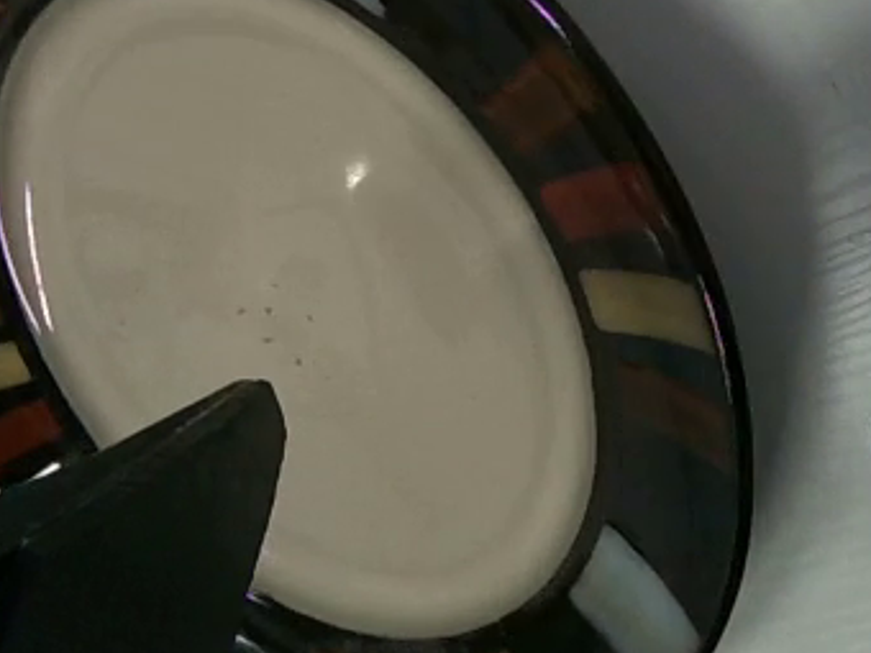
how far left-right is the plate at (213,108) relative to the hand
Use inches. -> Around 2.9 inches to the left.
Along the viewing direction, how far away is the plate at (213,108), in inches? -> About 8.0 inches from the camera.
